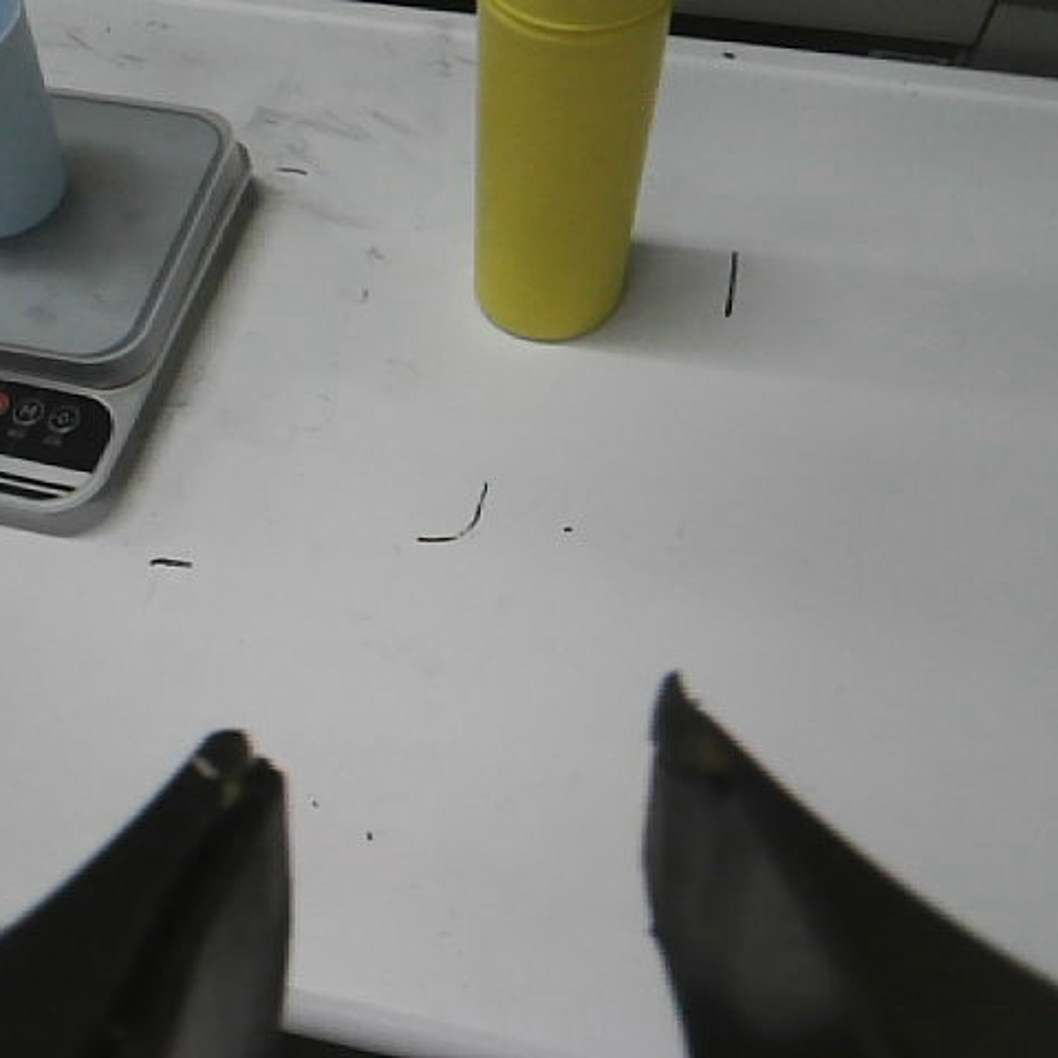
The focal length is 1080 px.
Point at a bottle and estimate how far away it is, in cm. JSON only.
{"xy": [569, 67], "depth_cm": 34.1}
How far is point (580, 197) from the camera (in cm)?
39.0
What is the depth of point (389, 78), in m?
0.550
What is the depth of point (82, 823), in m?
0.352
